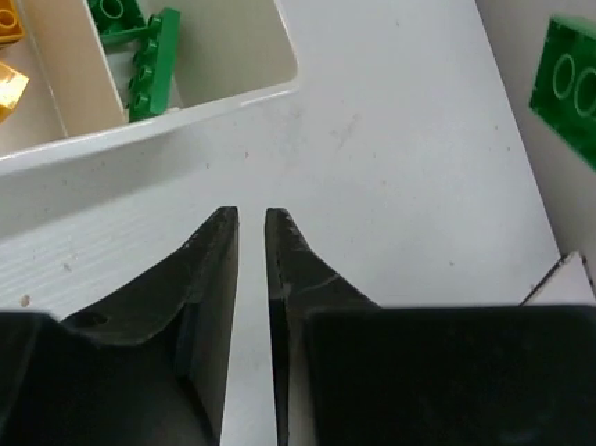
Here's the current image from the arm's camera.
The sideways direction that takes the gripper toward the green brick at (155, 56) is left.
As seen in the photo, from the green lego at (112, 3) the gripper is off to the right.
